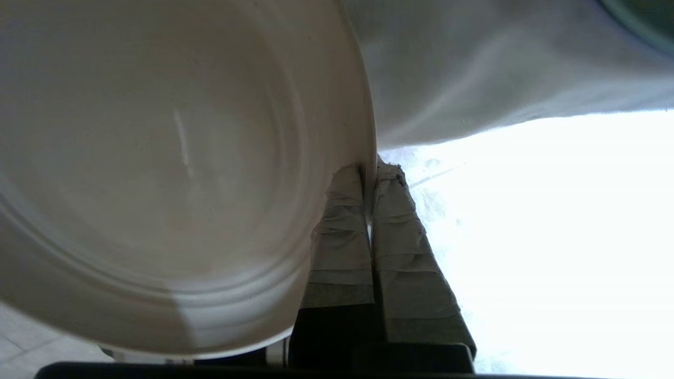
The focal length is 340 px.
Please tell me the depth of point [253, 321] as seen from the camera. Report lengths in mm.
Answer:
176
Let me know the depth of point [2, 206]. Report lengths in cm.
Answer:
16.3
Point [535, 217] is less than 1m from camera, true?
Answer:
Yep
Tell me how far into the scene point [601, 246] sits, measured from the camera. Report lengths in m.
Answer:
0.818
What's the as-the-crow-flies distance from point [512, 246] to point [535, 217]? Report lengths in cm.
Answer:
8.9
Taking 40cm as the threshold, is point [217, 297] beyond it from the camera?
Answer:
Nope
